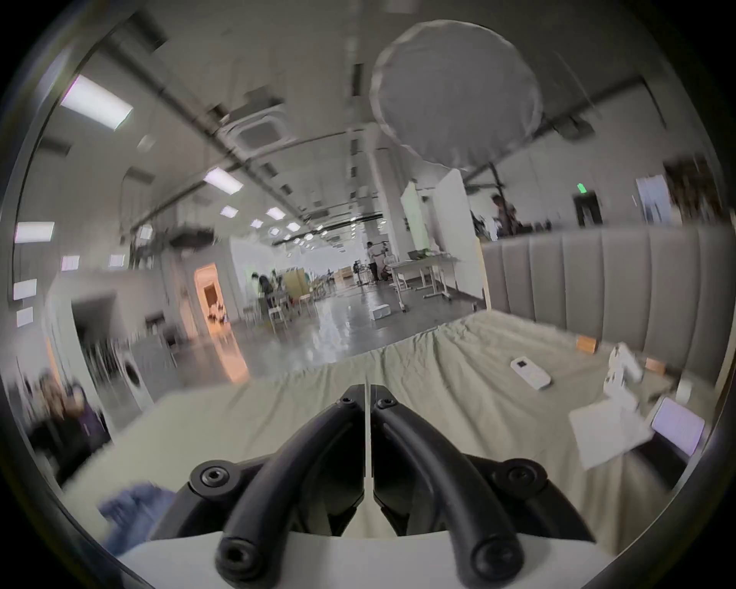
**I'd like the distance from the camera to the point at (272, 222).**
Maybe 6.827 m.

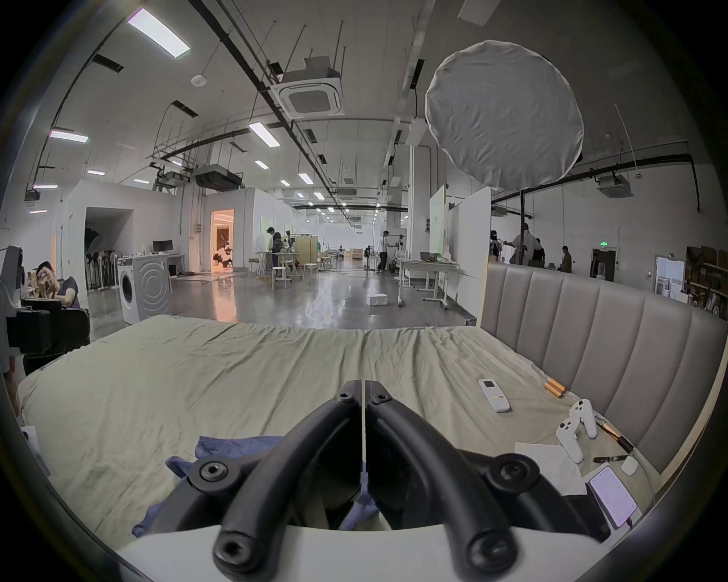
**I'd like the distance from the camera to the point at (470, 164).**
Maybe 0.979 m.

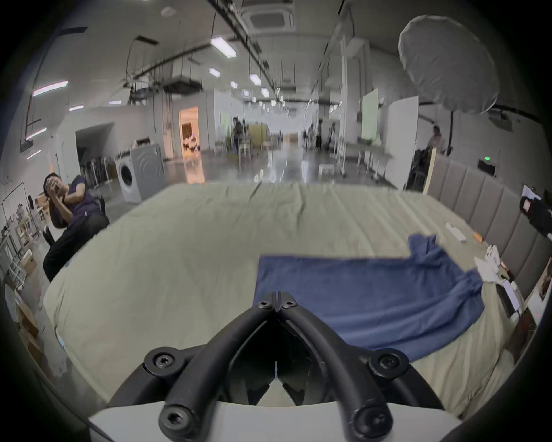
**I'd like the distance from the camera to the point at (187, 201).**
Maybe 0.748 m.

